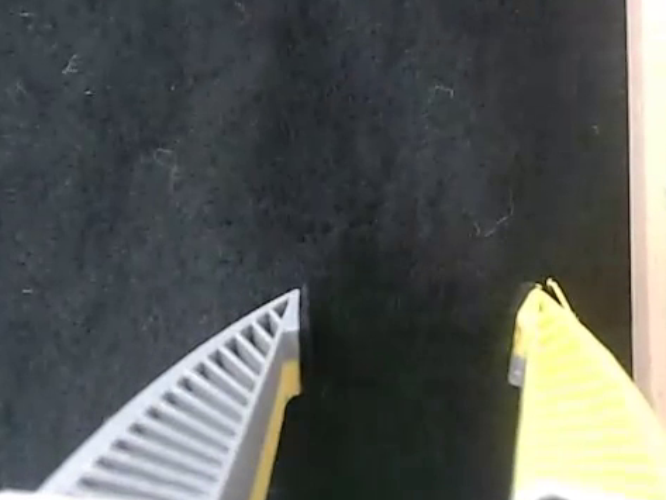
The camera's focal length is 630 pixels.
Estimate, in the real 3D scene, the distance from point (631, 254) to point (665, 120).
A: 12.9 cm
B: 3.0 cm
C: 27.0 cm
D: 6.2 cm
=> B
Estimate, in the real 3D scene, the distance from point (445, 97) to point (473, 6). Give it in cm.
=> 2.3 cm
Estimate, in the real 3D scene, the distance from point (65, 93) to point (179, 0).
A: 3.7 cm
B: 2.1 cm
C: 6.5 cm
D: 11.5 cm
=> A
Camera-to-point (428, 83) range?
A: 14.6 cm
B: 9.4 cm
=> A
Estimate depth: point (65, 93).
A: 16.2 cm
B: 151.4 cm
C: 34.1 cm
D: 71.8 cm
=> A
